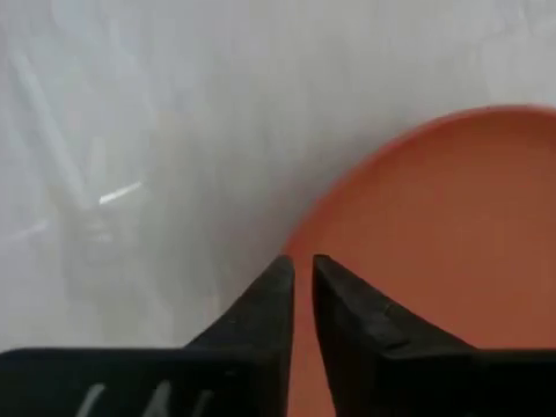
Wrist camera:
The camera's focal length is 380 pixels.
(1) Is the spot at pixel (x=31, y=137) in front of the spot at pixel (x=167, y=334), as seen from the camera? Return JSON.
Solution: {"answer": true}
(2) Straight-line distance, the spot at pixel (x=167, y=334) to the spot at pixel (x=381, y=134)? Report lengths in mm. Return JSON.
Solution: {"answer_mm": 122}
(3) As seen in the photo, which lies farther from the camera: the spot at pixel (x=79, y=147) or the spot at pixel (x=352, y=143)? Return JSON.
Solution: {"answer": "spot at pixel (x=352, y=143)"}
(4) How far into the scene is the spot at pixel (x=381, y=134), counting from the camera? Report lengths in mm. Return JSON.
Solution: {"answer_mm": 163}
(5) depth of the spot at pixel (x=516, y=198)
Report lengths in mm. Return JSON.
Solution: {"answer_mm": 162}
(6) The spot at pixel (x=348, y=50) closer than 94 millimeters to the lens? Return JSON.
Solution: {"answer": false}
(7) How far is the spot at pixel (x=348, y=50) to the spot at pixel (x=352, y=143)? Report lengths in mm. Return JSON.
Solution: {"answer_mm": 38}
